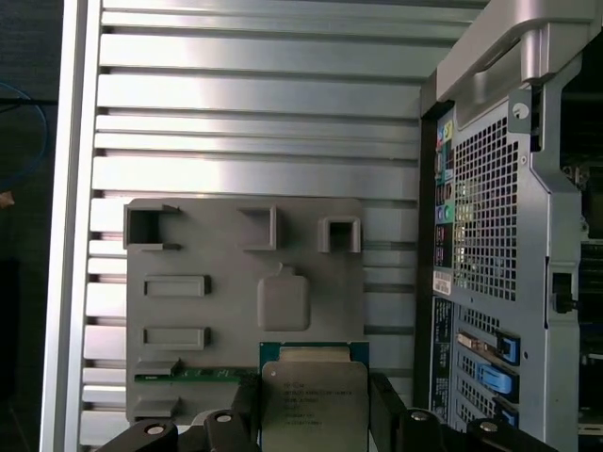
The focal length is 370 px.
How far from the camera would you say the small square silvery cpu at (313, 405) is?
5.6 inches.
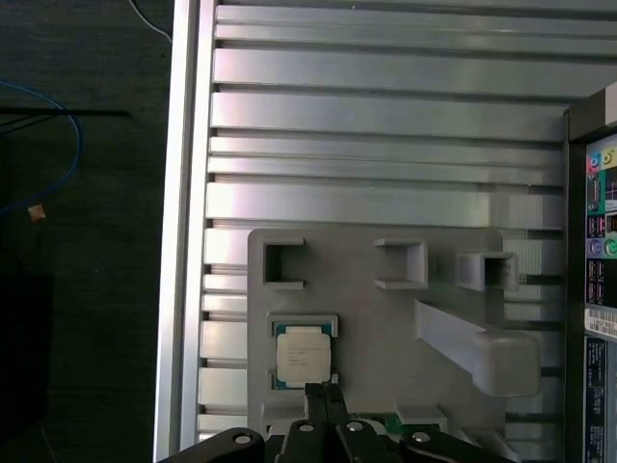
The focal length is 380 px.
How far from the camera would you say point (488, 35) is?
13.3 inches.
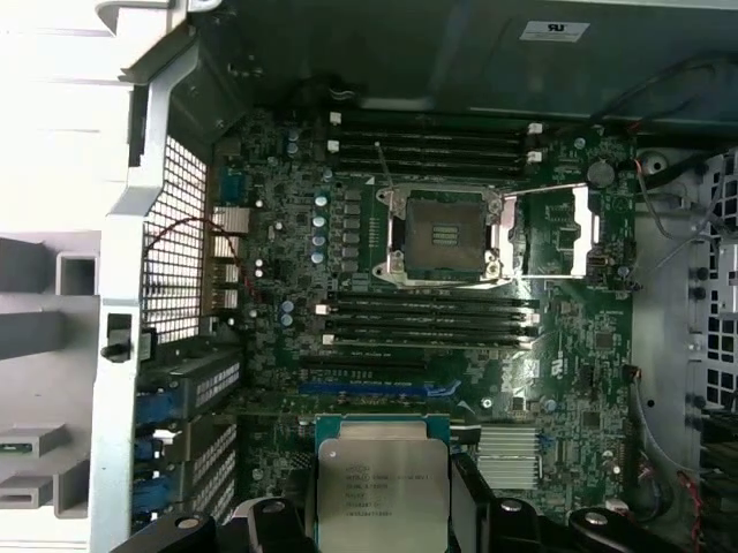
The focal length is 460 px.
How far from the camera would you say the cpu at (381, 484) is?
5.6 inches.
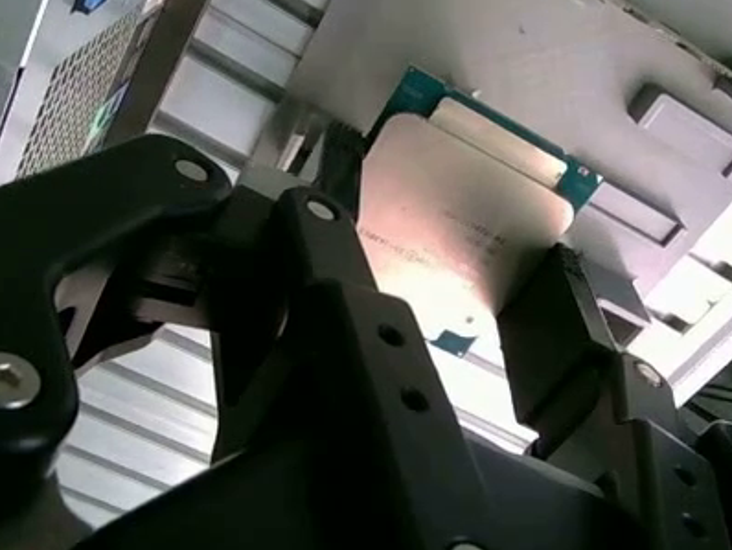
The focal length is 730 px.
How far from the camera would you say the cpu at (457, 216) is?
5.7 inches.
